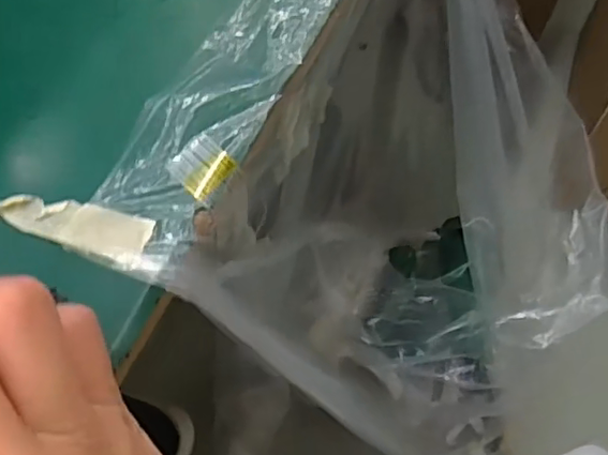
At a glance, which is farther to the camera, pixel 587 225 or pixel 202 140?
pixel 587 225

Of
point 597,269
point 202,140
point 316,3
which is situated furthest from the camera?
point 597,269

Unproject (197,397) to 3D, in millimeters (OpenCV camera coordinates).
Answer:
(-128, 205, 780)

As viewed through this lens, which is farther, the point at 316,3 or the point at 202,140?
the point at 316,3

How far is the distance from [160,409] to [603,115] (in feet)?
2.089

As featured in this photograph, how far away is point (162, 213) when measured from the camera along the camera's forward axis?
235mm

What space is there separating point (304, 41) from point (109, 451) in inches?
6.85

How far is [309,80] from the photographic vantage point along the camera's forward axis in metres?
0.282

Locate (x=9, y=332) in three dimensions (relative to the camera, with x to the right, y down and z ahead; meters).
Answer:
(-0.065, 0.023, 0.144)

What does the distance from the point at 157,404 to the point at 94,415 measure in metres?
0.624

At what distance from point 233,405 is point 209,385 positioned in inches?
1.49

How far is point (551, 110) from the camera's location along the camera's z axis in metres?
0.473

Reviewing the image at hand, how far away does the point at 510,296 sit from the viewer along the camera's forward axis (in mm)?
557

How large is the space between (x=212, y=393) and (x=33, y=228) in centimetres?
58.5

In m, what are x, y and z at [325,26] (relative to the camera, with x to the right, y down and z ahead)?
(0.009, -0.086, 0.266)

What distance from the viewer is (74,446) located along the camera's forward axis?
0.479 ft

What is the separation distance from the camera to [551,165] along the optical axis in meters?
0.500

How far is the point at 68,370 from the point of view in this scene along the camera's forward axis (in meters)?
0.153

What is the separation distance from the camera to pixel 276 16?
26.6cm

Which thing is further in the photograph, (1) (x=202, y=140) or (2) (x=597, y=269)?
(2) (x=597, y=269)

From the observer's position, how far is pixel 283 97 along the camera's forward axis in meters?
0.257

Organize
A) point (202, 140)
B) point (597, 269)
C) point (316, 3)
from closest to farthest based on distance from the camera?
point (202, 140), point (316, 3), point (597, 269)

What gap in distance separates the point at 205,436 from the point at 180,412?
0.056 metres
